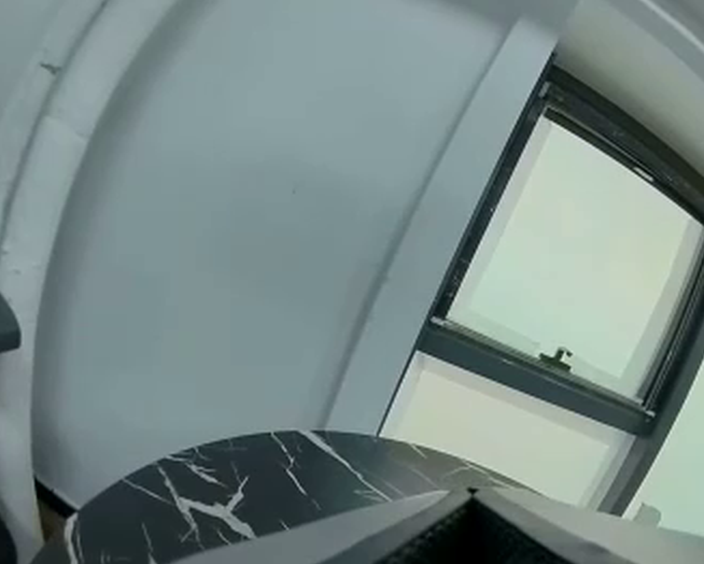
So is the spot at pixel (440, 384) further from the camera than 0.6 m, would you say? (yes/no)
yes
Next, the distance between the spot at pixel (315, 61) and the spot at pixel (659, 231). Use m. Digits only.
1.111
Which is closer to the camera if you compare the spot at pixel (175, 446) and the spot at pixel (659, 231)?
spot at pixel (175, 446)
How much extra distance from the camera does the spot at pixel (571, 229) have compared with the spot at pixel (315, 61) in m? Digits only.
0.225
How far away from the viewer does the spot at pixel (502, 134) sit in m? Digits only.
0.535
